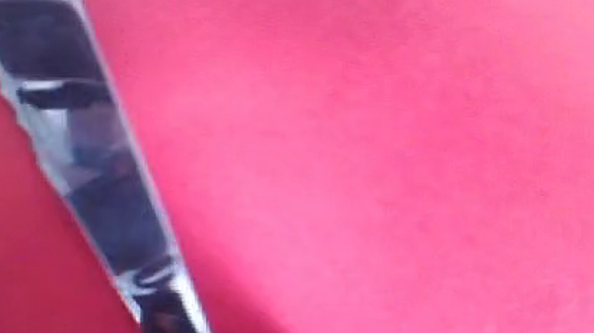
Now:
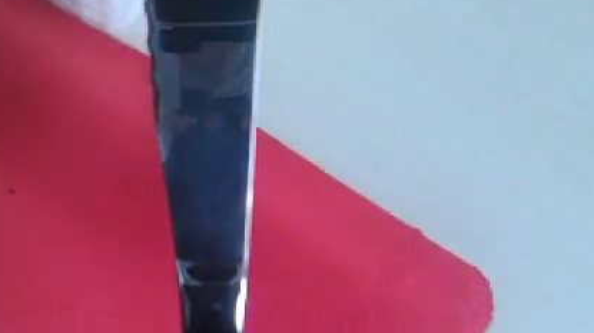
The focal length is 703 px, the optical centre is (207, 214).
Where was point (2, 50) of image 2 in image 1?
out of view
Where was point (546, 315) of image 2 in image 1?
out of view
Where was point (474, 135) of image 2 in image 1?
out of view
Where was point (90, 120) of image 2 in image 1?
out of view
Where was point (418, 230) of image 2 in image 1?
out of view
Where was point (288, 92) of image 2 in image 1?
out of view
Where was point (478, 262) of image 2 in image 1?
out of view
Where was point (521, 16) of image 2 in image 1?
out of view
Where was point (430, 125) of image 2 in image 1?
out of view
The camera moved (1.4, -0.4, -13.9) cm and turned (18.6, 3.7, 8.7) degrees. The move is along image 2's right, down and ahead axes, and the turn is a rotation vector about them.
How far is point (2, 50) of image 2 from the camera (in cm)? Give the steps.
Same point in image 1: out of view, so can't triangulate
Estimated depth ≈ 22.6 cm
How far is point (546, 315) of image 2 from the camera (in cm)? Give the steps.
Same point in image 1: out of view, so can't triangulate
Estimated depth ≈ 26.1 cm
